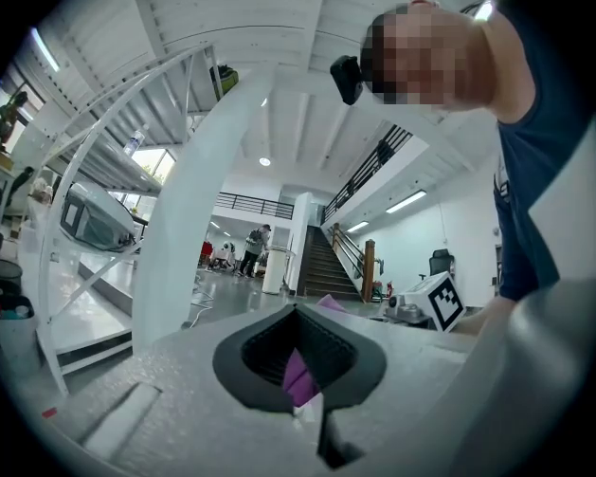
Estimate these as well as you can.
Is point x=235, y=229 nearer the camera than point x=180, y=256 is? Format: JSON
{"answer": false}
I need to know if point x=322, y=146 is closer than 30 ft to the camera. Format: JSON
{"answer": true}
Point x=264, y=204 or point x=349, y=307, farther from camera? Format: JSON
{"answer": "point x=264, y=204"}
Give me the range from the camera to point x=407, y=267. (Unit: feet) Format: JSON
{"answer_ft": 9.9}
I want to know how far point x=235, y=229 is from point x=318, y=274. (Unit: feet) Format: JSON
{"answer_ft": 18.1}
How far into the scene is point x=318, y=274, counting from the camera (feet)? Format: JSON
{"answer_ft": 10.4}
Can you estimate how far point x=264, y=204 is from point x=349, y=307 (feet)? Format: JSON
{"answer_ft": 19.2}
